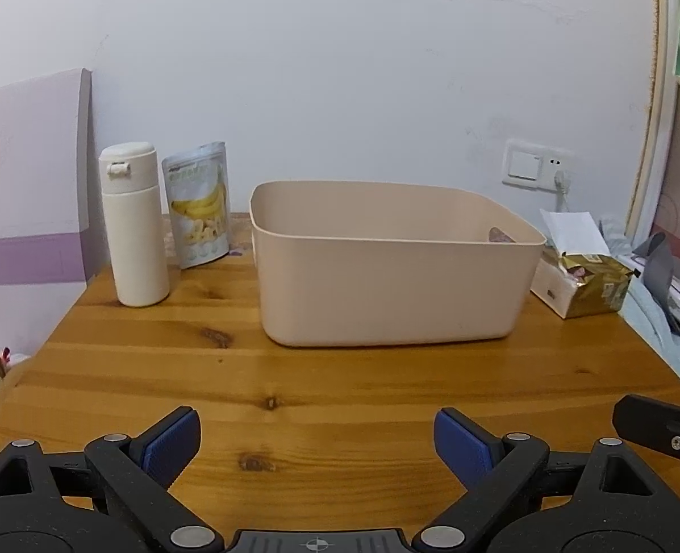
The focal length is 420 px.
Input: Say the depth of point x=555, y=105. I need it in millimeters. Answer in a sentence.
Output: The camera is separated from point x=555, y=105 by 741 mm.
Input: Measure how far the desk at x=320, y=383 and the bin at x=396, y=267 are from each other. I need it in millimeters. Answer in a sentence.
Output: The direct distance between the desk at x=320, y=383 and the bin at x=396, y=267 works out to 119 mm.
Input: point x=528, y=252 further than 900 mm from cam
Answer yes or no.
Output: no
